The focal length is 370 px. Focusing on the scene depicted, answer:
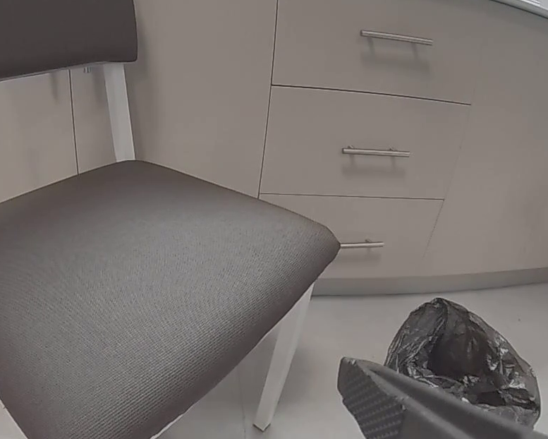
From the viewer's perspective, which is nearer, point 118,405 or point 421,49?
point 118,405

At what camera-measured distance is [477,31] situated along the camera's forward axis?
0.681 metres

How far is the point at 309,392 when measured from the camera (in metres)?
0.761

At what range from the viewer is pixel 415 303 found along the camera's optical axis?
1078 millimetres

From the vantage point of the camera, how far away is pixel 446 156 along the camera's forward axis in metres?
0.816

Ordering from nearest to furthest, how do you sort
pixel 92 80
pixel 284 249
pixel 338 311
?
pixel 284 249, pixel 92 80, pixel 338 311

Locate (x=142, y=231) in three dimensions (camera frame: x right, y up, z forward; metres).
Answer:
(-0.141, -0.014, 0.379)

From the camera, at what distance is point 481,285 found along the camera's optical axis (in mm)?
1167

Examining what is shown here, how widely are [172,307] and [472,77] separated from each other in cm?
76.5

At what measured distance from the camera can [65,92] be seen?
573 mm

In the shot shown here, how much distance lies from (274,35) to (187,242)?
0.435m

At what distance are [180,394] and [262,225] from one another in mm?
224

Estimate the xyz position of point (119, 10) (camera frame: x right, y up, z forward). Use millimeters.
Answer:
(-215, 314, 456)

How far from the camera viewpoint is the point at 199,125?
2.192 feet

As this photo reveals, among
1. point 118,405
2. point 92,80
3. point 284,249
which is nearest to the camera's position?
point 118,405

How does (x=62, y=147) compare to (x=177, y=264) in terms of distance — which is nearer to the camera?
(x=177, y=264)

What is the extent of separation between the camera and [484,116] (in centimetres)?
78.3

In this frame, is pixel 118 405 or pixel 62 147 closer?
pixel 118 405

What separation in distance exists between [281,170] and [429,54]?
0.376 metres

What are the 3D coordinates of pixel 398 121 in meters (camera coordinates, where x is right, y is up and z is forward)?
(0.260, 0.194, 0.747)

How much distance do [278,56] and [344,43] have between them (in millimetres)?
126

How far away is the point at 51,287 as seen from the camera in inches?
10.85

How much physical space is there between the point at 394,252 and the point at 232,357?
728mm
